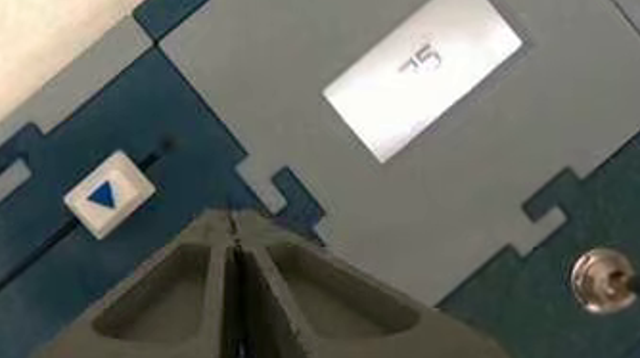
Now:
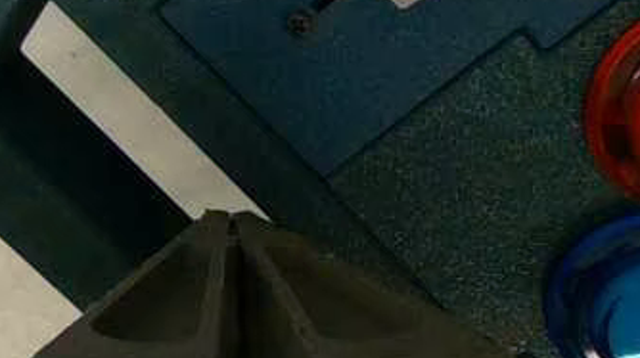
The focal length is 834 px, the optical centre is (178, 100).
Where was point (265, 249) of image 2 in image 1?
on the gripper
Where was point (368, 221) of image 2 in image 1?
out of view
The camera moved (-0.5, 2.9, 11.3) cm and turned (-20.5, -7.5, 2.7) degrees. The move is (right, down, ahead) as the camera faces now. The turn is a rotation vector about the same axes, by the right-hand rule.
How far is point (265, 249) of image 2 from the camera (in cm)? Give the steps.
Same point in image 1: it moves with the camera, so can't triangulate
Estimated depth ≈ 11.7 cm
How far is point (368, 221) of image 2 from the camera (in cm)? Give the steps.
Same point in image 1: out of view, so can't triangulate
Estimated depth ≈ 13.0 cm
